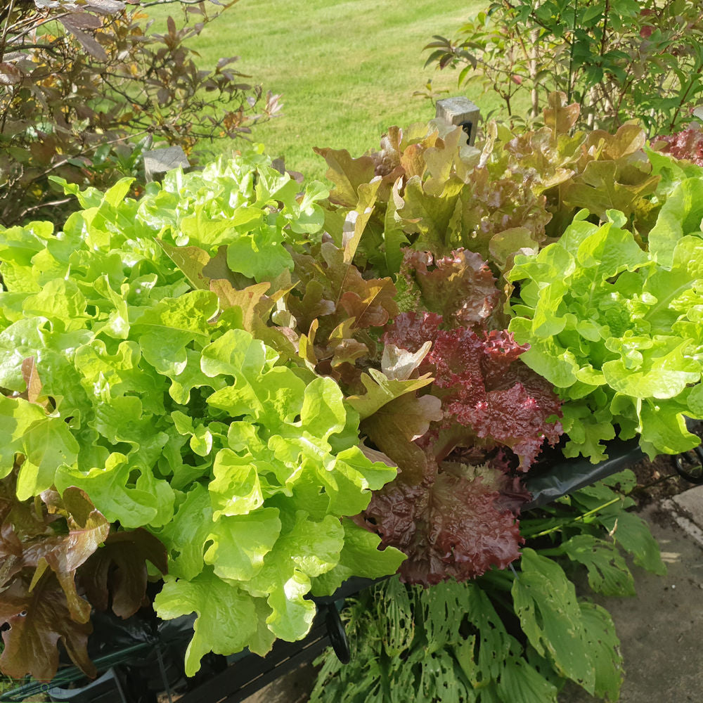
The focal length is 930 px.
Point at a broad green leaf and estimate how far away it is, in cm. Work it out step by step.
Position in the image: (553, 617)
Opposite edges: (524, 550), (588, 692)
Apparent span = sqrt((588 - 524)**2 + (692 - 550)**2) = 156 px
Real span ~ 19.0 cm
Depth = focal length * real span / apparent span = 930 * 19.0 / 156 = 113.3 cm
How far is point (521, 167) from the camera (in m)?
1.008
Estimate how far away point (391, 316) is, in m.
0.858
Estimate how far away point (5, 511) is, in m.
0.752
